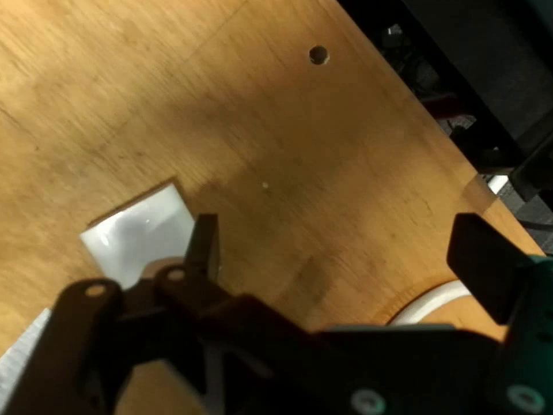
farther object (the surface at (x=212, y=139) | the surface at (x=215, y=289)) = the surface at (x=212, y=139)
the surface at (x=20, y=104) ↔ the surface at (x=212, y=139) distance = 81 millimeters
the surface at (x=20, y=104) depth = 174 millimeters
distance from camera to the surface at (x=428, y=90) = 232 millimeters
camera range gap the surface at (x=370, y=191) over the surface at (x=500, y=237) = 86 millimeters
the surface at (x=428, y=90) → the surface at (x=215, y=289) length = 180 millimeters
